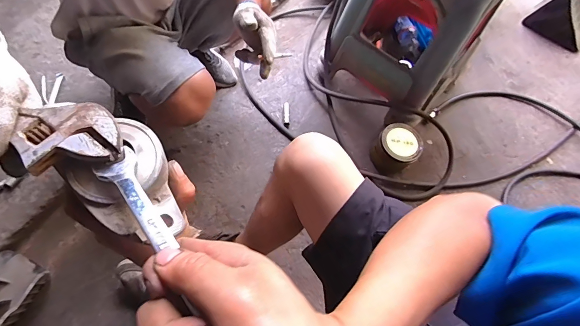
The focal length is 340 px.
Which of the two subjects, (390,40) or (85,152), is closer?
(85,152)

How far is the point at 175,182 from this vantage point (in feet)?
0.953

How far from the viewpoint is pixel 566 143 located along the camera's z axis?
4.121ft

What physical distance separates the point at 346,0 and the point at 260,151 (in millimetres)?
514

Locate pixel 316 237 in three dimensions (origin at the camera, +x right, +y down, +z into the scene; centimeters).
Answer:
(4.2, 12.3, 55.8)

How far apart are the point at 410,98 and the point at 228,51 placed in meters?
0.720

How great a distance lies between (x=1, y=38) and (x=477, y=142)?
127.8 centimetres

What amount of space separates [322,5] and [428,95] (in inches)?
27.53

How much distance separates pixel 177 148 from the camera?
1081 mm

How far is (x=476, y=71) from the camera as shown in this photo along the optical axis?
4.398ft

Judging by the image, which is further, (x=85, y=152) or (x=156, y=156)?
(x=156, y=156)

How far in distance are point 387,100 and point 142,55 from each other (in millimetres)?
752

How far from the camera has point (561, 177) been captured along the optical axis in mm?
1188

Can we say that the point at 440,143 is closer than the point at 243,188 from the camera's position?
No

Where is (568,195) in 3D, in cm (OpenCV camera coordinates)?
(88.0, 10.4, 114.9)

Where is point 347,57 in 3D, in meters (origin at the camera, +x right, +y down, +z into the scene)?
(0.178, -0.336, 1.100)

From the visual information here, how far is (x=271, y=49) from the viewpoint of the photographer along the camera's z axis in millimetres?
607

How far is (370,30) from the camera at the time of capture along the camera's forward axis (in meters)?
1.380

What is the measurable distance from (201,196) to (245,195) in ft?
0.412

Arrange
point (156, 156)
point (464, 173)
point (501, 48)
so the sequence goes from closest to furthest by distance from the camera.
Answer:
point (156, 156) < point (464, 173) < point (501, 48)

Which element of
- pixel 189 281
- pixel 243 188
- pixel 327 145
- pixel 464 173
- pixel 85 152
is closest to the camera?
pixel 189 281

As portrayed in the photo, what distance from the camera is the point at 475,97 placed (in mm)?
1297

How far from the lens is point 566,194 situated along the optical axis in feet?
3.772
